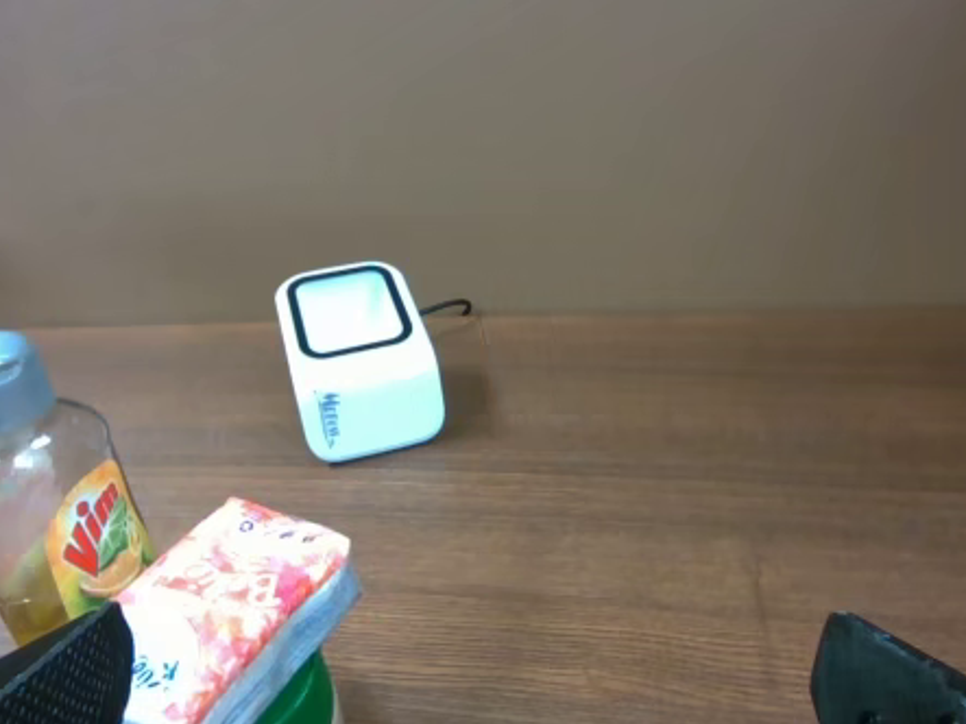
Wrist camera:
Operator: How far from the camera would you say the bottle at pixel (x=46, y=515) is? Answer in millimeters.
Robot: 241 millimeters
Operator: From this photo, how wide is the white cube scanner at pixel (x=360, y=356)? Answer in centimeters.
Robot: 8.7 centimeters
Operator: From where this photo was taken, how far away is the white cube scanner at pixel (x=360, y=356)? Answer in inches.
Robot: 17.0 inches
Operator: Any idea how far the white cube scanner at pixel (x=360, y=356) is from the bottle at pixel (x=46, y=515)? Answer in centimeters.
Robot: 21.6 centimeters
